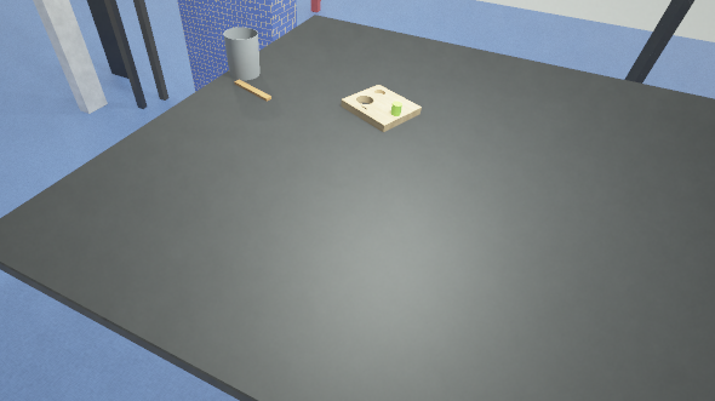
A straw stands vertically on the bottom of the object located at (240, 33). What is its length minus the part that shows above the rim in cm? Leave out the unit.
10
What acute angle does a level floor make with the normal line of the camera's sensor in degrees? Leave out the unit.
44
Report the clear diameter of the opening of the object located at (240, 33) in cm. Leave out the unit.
8
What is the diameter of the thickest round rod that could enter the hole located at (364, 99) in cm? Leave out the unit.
4
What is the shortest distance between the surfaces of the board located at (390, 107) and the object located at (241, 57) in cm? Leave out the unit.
25
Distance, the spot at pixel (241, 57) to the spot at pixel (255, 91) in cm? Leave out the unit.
9
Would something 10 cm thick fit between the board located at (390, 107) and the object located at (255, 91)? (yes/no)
yes
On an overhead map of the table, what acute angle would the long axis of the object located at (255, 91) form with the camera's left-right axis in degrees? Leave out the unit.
38
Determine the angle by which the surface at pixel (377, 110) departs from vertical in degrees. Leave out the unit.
89
